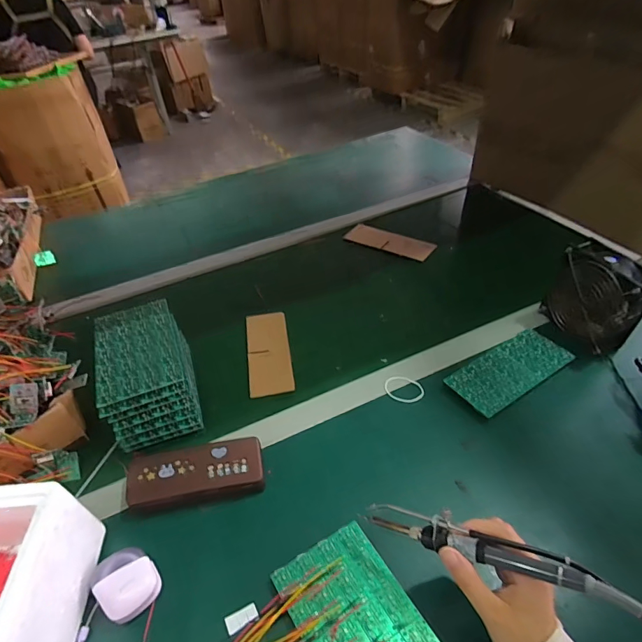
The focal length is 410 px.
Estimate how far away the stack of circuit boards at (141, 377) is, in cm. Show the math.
Edge pixels: (122, 310), (162, 444)
Real size ~ 19.5 cm
Size in the image = sqrt((162 - 122)**2 + (444 - 310)**2) = 140 px
Distance = focal length * real size / size in the image = 410 * 19.5 / 140 = 57.1 cm
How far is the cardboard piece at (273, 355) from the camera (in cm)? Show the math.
Edge pixels: (262, 314), (273, 396)
Real size ~ 13.2 cm
Size in the image = sqrt((273 - 262)**2 + (396 - 314)**2) = 83 px
Distance = focal length * real size / size in the image = 410 * 13.2 / 83 = 65.2 cm
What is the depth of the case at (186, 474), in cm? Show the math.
Edge pixels: (125, 487), (263, 461)
Real size ~ 16.5 cm
Size in the image = sqrt((263 - 125)**2 + (487 - 461)**2) = 140 px
Distance = focal length * real size / size in the image = 410 * 16.5 / 140 = 48.3 cm
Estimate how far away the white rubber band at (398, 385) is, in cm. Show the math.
Edge pixels: (383, 386), (425, 394)
Real size ~ 5.9 cm
Size in the image = sqrt((425 - 383)**2 + (394 - 386)**2) = 43 px
Distance = focal length * real size / size in the image = 410 * 5.9 / 43 = 56.3 cm
